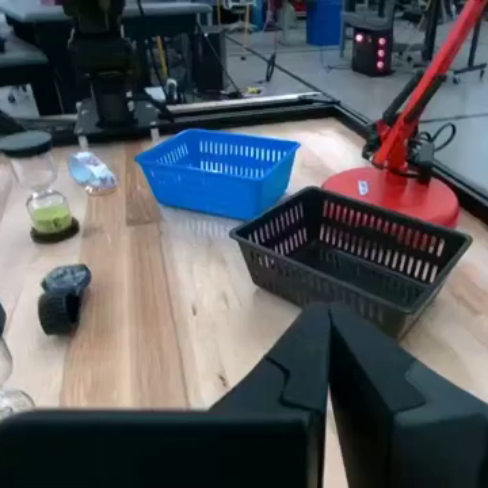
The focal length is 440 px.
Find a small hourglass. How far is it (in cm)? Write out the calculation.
Pixel: (27, 147)
Opposite edges: (21, 133), (57, 241)
Apparent size = √((57 - 21)² + (241 - 133)²) = 114 px
Physical size ≈ 10.6 cm
Depth = focal length × physical size / apparent size = 440 × 10.6 / 114 = 40.9 cm
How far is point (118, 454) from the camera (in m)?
0.04
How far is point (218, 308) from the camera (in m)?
0.35
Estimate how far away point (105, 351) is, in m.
0.31
